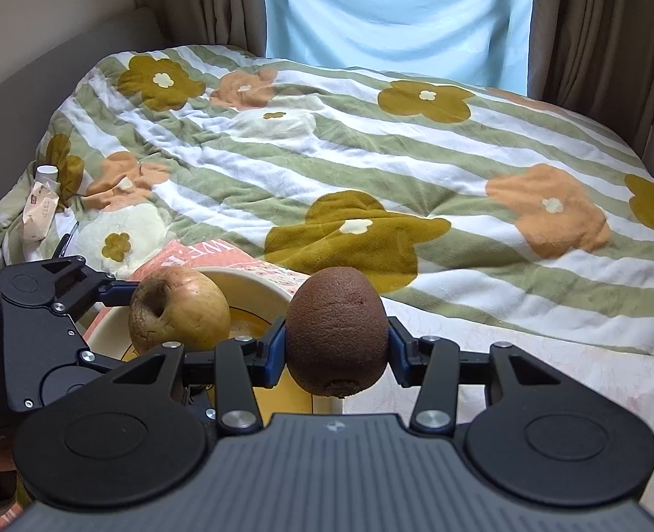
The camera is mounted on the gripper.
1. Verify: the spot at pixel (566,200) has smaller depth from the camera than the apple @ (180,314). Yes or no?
No.
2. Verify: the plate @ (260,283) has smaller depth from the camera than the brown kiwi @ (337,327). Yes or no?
No.
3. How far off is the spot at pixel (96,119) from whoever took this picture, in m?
0.763 m or so.
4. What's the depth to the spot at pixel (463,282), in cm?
Depth: 47.0 cm.
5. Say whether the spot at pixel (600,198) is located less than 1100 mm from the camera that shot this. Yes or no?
Yes.
